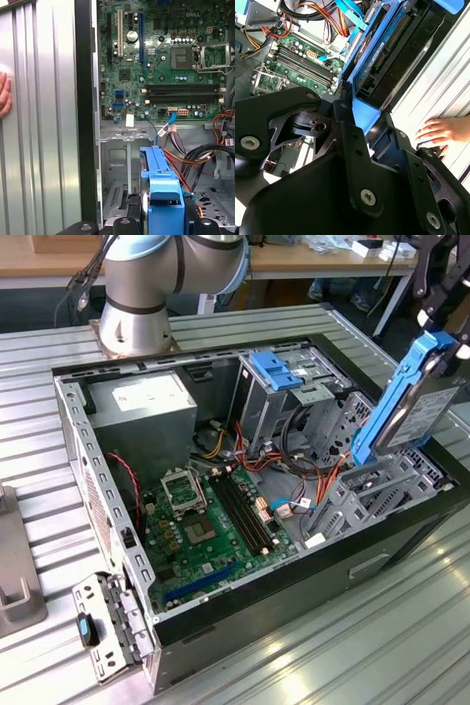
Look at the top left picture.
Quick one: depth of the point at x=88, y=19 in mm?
297 mm.
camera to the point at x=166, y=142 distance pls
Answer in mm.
457 mm.
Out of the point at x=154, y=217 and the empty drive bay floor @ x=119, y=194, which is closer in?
The point at x=154, y=217.
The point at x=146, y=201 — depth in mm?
130 mm.
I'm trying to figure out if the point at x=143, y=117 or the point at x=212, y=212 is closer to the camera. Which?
The point at x=212, y=212.
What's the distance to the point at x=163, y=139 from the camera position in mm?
456 mm.
